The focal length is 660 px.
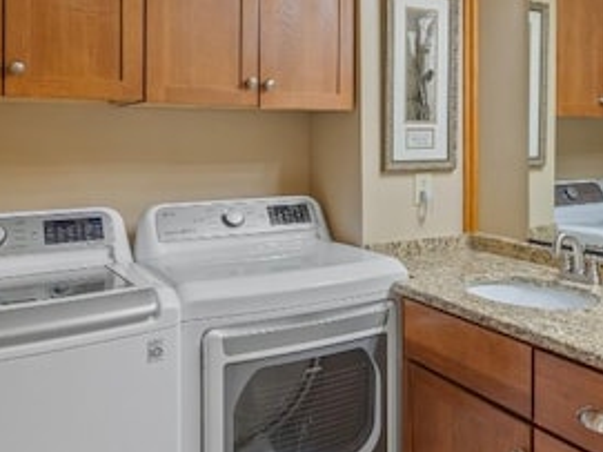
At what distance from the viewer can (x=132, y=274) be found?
1882 mm

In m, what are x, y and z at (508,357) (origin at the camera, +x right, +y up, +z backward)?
(0.48, -0.30, -1.51)

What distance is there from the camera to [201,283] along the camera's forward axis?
1777 millimetres

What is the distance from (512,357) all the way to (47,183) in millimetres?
1512

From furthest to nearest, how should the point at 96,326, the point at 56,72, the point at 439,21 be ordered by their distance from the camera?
the point at 439,21, the point at 56,72, the point at 96,326

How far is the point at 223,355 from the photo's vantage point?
1.72m

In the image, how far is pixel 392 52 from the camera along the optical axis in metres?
2.20

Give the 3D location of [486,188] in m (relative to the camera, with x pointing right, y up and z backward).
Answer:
(0.69, 0.14, -2.36)

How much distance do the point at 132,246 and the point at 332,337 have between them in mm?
785

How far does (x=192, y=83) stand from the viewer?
2.00 meters

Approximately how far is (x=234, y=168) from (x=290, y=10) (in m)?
0.63

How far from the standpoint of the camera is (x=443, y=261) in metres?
2.22

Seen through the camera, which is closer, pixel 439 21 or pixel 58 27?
pixel 58 27

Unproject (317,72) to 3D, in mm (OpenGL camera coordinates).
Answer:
(57, 509, -2143)

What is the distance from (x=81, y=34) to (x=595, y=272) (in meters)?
1.57

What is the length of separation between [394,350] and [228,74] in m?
0.97

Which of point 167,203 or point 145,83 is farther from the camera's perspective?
point 167,203

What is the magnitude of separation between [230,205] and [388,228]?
0.54 m

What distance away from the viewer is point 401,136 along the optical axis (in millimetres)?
2256

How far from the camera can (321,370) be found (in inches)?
74.6

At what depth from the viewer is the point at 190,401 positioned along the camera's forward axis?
5.66 ft

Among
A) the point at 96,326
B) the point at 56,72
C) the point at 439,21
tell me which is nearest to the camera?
the point at 96,326

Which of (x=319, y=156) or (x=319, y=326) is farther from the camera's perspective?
(x=319, y=156)
